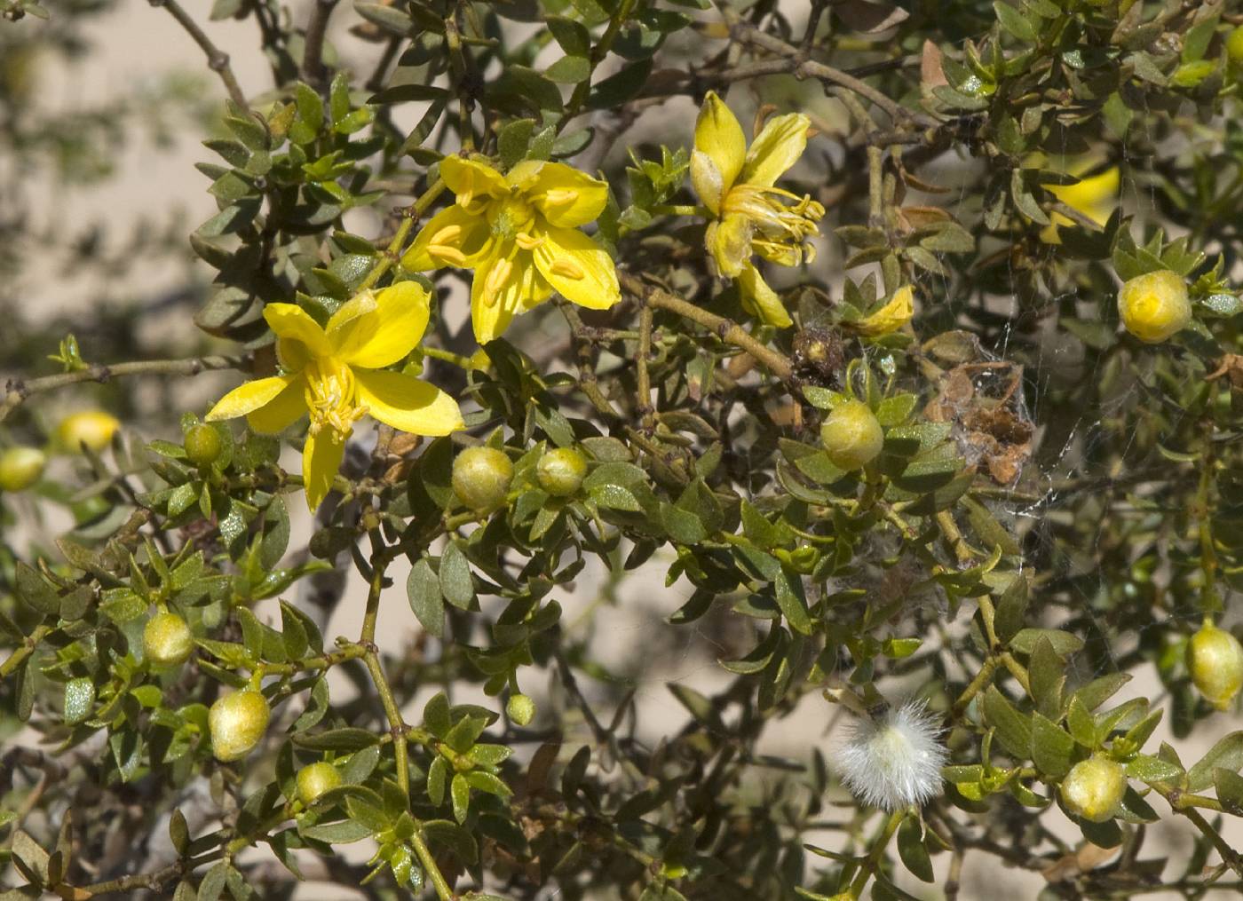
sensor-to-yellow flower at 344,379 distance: 171 mm.
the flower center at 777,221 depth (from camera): 182 mm.
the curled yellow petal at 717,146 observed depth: 184 mm.
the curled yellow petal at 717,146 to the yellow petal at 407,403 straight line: 38 mm.
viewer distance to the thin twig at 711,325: 176 mm.
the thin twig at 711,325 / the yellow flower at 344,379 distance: 33 mm.
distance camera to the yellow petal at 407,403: 173 mm.
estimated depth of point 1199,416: 200 mm.
